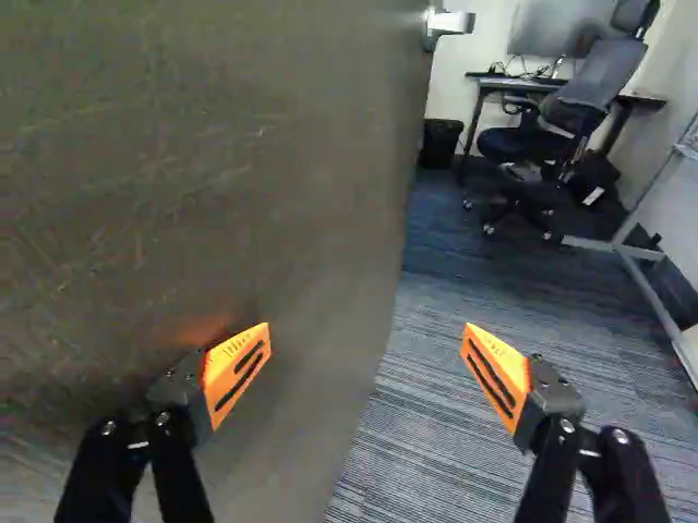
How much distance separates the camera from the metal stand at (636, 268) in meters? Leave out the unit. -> 1.31
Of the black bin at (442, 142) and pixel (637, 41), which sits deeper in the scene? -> black bin at (442, 142)
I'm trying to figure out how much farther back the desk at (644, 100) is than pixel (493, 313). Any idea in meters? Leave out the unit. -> 0.46
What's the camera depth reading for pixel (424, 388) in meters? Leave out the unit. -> 0.95
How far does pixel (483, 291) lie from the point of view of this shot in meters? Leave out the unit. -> 1.33
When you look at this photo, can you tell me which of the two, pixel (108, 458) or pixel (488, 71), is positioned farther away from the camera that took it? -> pixel (488, 71)
